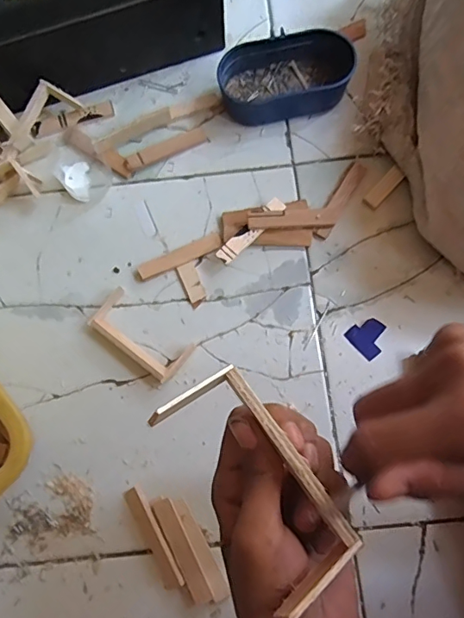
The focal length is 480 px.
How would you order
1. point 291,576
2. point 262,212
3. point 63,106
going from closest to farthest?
point 291,576, point 262,212, point 63,106

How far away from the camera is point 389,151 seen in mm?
560

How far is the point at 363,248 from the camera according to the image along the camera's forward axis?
21.52 inches

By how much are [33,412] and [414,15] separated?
0.613m

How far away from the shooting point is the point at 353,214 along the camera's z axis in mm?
554

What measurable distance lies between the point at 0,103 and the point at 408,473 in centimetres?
56.9

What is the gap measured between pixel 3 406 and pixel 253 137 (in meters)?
0.402

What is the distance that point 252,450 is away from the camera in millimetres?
250

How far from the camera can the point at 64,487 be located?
48.0 cm

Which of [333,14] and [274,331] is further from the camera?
[333,14]

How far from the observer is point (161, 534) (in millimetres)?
460

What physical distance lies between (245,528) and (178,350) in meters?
0.298

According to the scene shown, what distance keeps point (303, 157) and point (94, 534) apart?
46.7 cm

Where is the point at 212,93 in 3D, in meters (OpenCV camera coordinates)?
(-0.024, -0.258, 0.582)

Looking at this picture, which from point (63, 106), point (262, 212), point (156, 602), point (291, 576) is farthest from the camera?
point (63, 106)

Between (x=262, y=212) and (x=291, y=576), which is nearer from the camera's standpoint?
(x=291, y=576)

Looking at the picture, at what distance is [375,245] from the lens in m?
0.548

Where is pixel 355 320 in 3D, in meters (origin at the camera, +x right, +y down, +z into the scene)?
(0.133, 0.012, 0.524)

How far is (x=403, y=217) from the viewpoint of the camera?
1.825 feet

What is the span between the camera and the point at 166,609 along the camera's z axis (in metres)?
0.452

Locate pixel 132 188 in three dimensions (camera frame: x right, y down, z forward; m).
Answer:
(-0.116, -0.140, 0.562)

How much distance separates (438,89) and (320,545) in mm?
439
